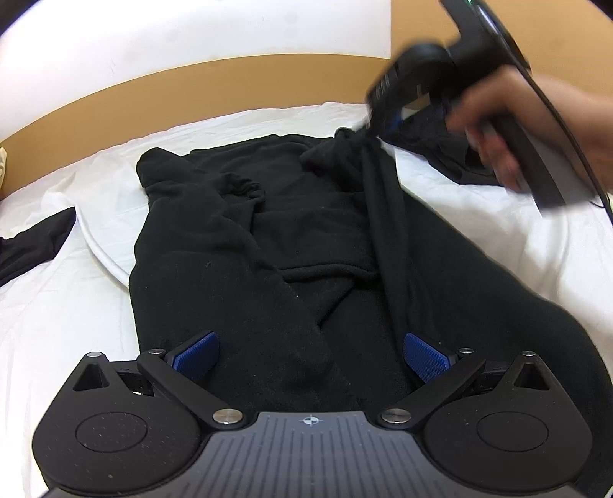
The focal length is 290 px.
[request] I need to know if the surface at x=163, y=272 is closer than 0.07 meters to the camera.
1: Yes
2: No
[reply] 2: No
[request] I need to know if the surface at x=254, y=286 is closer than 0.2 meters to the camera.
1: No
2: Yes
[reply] 2: Yes
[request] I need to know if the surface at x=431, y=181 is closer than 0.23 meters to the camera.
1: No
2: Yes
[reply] 1: No
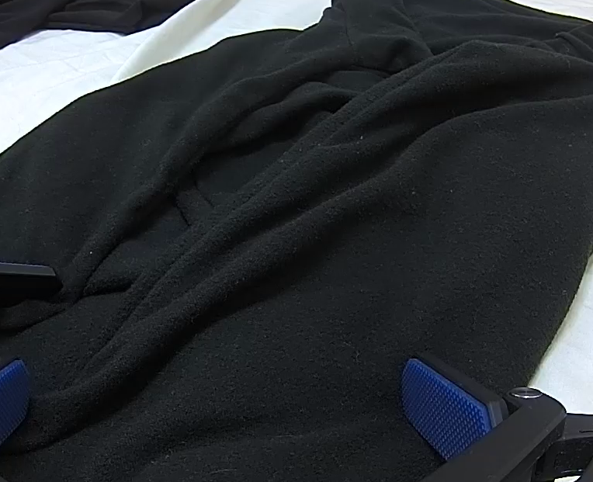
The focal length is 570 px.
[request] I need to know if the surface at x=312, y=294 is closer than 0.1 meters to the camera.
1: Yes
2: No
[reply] 2: No
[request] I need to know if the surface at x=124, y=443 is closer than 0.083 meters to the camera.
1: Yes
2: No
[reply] 2: No
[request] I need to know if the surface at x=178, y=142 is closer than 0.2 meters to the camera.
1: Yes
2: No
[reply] 2: No
